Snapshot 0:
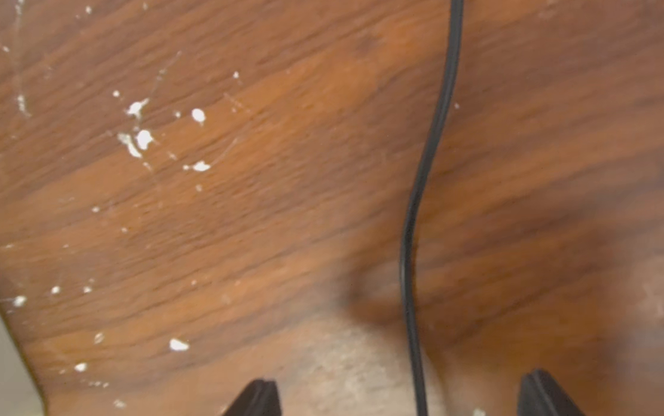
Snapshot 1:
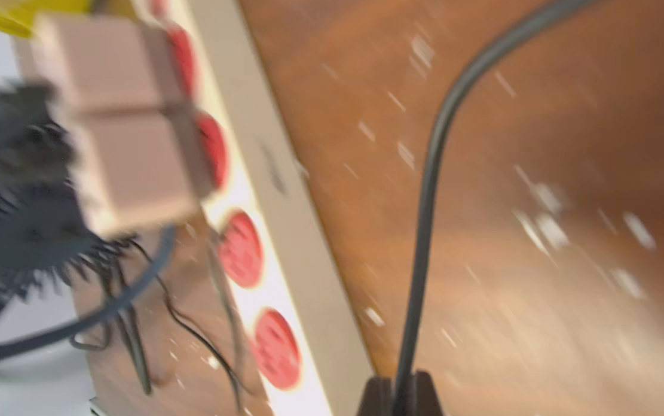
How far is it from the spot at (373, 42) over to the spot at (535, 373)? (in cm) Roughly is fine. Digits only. 12
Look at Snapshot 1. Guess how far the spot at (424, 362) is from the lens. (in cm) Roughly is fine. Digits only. 17
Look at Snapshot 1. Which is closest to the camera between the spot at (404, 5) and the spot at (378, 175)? spot at (404, 5)
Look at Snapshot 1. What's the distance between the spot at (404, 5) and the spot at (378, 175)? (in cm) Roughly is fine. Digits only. 6
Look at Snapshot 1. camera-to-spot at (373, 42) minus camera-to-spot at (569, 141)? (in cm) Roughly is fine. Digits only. 4
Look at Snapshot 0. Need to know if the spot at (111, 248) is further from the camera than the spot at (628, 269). Yes
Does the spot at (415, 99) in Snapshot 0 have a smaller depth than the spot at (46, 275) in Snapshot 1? Yes
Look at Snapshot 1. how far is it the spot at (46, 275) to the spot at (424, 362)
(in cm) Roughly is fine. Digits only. 28
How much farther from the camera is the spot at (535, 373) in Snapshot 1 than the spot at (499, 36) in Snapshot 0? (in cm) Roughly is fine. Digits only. 4
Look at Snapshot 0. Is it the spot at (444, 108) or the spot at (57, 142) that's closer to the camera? spot at (444, 108)
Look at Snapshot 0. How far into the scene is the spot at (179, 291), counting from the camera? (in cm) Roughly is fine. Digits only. 15
